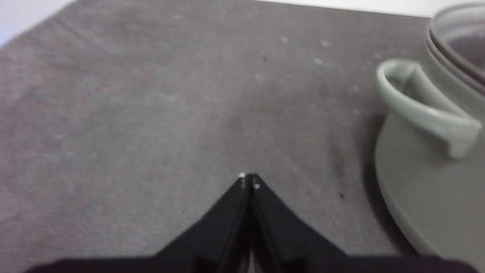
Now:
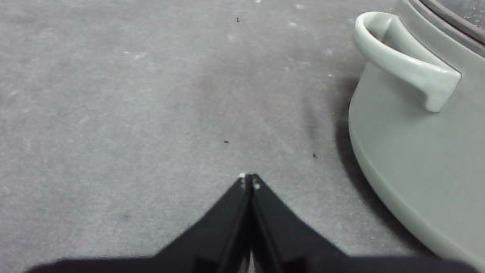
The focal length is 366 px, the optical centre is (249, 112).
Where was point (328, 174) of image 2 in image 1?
[356, 216]
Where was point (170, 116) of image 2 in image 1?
[200, 157]
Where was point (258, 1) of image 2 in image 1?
[285, 40]
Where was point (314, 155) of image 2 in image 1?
[341, 195]
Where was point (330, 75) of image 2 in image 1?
[356, 112]
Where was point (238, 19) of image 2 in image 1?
[265, 59]
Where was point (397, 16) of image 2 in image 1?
[418, 64]
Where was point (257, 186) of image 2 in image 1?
on the gripper
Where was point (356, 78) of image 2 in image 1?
[383, 117]
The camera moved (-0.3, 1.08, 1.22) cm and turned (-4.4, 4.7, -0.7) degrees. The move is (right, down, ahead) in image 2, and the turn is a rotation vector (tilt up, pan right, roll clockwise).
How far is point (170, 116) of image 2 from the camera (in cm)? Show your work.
In image 1: (200, 157)
Lens distortion: small
Corrected for the turn = (200, 157) rotated by (4.4, -4.7, 0.7) degrees = (169, 128)
Shift in y = 128 - 116 = 12 px
Pixels from centre = 128 - 112 = 16 px
Depth = (focal length * move down - pixels from centre * move ahead) / shift = (366 * 1.08 - 16 * 1.22) / 12 = (395.28 - 19.52) / 12 = 375.76 / 12 = 31.3 cm
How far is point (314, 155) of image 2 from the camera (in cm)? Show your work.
In image 1: (341, 195)
Lens distortion: small
Corrected for the turn = (341, 195) rotated by (4.4, -4.7, 0.7) degrees = (308, 166)
Shift in y = 166 - 155 = 11 px
Pixels from centre = 166 - 112 = 54 px
Depth = (focal length * move down - pixels from centre * move ahead) / shift = (366 * 1.08 - 54 * 1.22) / 11 = (395.28 - 65.88) / 11 = 329.4 / 11 = 29.9 cm
